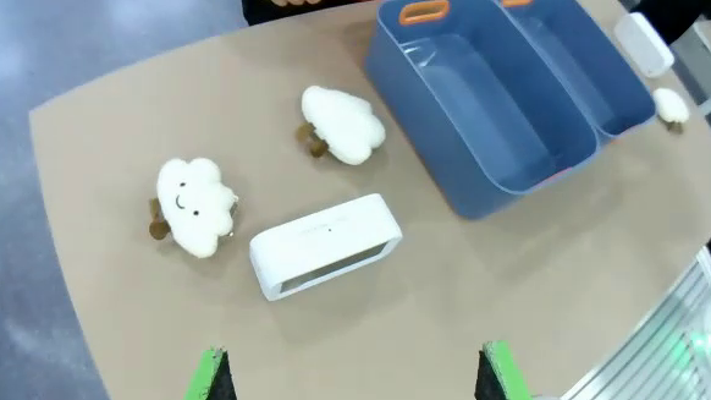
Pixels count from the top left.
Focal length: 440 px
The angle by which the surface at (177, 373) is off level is 0 degrees.
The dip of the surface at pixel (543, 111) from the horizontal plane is 86 degrees.
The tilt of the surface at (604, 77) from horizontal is 87 degrees.
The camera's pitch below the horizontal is 63 degrees.
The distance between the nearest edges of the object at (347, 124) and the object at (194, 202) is 0.112 metres.
